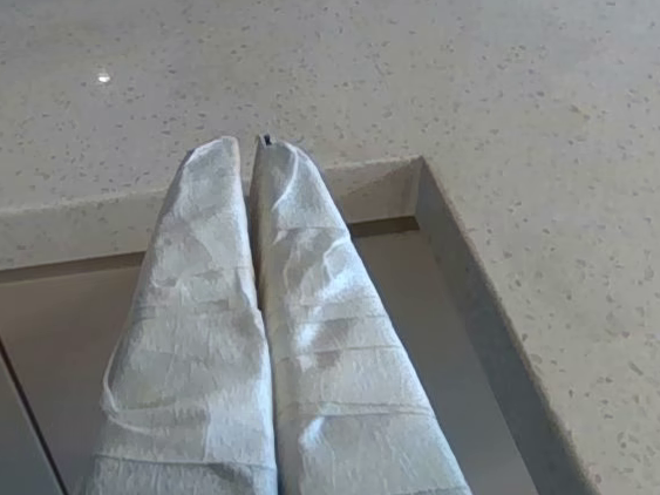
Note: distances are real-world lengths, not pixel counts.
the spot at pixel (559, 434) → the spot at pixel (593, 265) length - 78 millimeters
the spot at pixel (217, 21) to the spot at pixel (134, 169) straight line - 127 millimeters
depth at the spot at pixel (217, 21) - 422 millimeters
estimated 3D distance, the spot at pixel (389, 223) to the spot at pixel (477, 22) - 137 millimeters
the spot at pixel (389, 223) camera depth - 371 millimeters
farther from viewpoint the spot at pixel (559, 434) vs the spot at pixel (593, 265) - the spot at pixel (593, 265)
